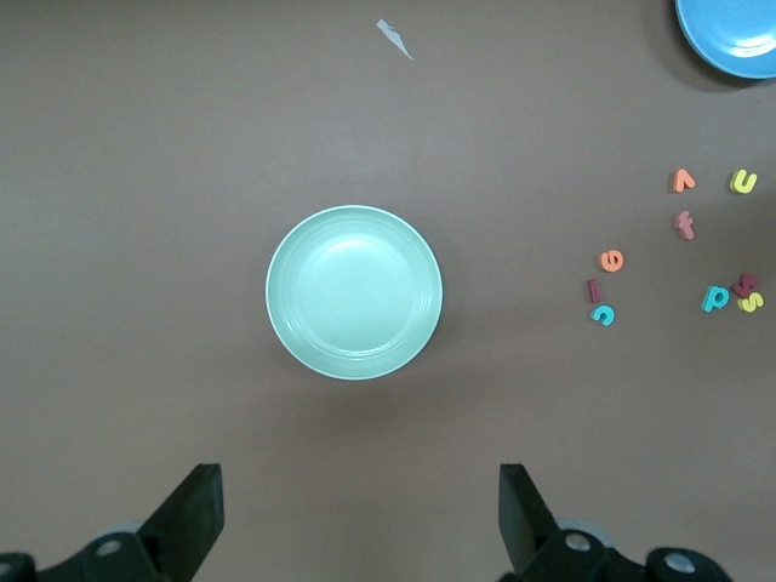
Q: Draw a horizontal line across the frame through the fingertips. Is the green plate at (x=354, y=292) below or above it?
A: above
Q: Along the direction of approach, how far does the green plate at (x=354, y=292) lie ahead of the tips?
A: about 38.9 cm
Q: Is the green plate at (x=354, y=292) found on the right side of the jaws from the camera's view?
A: no
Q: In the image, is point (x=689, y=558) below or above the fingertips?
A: below
